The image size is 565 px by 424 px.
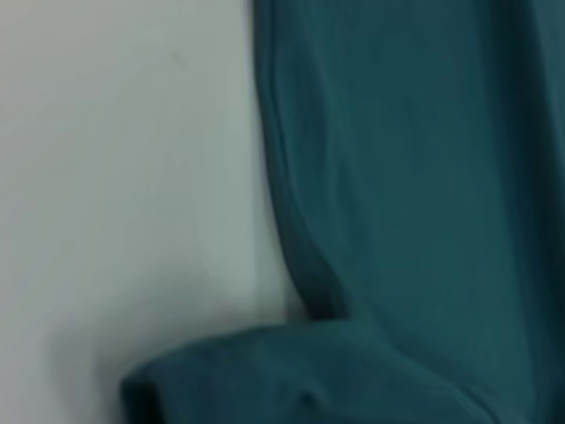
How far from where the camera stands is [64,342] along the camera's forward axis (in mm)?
166

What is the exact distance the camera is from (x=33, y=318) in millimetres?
162

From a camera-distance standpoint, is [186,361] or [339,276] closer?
[186,361]

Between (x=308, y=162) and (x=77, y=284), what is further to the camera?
(x=308, y=162)

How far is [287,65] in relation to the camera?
0.243m

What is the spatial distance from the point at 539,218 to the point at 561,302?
1.26 inches

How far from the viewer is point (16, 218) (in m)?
0.165

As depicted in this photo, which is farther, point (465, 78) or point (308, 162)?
point (465, 78)

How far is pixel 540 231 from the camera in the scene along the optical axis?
33.2 cm

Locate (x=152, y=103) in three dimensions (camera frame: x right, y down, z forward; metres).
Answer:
(-0.029, -0.024, 0.202)

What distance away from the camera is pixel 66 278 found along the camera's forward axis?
0.559 feet

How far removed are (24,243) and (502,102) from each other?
8.90 inches

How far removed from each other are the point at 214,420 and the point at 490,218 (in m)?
0.166

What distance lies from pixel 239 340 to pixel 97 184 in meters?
0.045

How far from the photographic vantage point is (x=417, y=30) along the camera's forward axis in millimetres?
308

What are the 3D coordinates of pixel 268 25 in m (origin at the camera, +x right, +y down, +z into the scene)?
(-0.004, -0.049, 0.243)

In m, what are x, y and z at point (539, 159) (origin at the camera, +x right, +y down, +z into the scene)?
(0.095, -0.019, 0.340)

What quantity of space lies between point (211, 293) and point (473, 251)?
0.127 meters

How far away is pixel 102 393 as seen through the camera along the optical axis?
0.557ft

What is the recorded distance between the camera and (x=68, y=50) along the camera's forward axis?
18.7 centimetres

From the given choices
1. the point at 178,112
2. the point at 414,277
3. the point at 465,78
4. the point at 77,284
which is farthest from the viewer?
the point at 465,78

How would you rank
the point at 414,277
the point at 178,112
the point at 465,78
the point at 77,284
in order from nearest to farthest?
the point at 77,284 → the point at 178,112 → the point at 414,277 → the point at 465,78

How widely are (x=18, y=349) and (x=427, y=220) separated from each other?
6.13 inches
